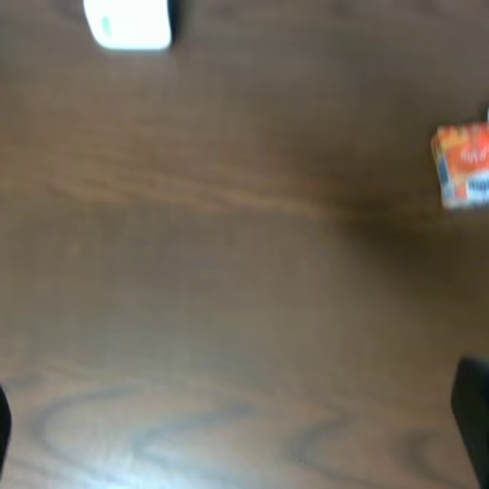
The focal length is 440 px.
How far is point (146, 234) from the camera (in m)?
0.442
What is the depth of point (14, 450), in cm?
39.5
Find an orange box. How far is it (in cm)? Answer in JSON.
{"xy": [474, 184], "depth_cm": 40.5}
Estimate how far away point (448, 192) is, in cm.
41.4
